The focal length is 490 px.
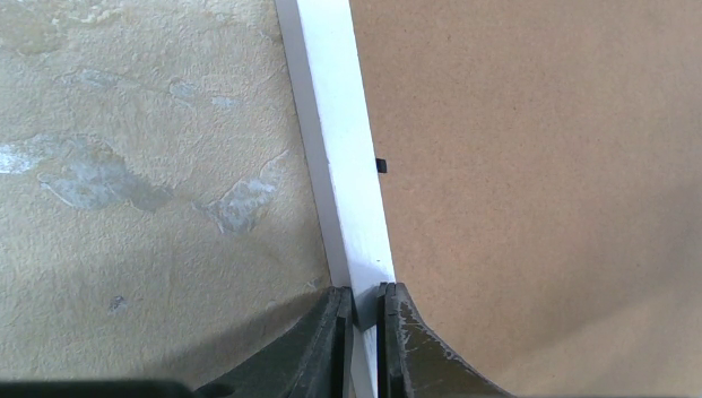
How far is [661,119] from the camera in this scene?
222mm

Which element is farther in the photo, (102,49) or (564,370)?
(564,370)

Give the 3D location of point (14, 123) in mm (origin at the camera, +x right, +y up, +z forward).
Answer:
(-74, 16, 113)

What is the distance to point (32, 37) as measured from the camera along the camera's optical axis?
4.45 inches

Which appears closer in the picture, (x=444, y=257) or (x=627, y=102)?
(x=444, y=257)

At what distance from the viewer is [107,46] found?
0.393ft

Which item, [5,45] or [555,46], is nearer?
[5,45]

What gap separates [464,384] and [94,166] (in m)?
0.099

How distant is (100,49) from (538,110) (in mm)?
143

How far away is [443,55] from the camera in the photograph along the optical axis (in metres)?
0.156

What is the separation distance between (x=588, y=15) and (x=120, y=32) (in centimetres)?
16.6

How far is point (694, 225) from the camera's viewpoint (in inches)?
9.89

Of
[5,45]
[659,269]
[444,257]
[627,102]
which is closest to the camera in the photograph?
[5,45]

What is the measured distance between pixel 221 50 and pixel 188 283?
6.3 centimetres

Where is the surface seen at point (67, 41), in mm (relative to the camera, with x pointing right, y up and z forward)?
(-64, 36, 116)

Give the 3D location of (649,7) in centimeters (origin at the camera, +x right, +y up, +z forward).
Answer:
(13.3, 8.5, 20.6)

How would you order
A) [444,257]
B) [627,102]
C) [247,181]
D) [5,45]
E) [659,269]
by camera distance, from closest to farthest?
1. [5,45]
2. [247,181]
3. [444,257]
4. [627,102]
5. [659,269]

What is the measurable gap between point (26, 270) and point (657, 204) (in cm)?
25.4

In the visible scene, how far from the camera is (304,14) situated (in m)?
0.131

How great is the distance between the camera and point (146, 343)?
13.1 cm

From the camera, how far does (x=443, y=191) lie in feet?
0.532

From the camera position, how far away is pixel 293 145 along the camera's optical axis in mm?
145

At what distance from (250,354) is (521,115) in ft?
0.407
